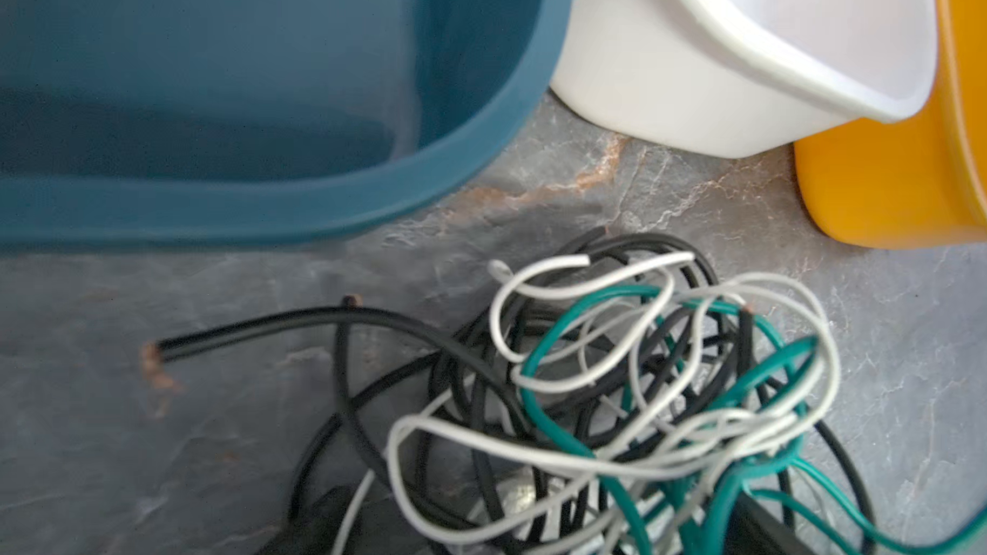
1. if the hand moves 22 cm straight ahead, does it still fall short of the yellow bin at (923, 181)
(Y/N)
N
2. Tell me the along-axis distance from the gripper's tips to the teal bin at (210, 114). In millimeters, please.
39 mm
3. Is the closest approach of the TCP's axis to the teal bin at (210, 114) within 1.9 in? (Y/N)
N
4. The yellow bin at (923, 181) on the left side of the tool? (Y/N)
N
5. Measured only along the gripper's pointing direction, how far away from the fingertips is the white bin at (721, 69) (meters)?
0.051 m
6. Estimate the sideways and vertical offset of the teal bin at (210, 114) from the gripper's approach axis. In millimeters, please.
76 mm left, then 86 mm up
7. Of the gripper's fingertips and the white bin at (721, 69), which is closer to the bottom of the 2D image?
The gripper's fingertips
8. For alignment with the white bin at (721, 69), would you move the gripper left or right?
Right
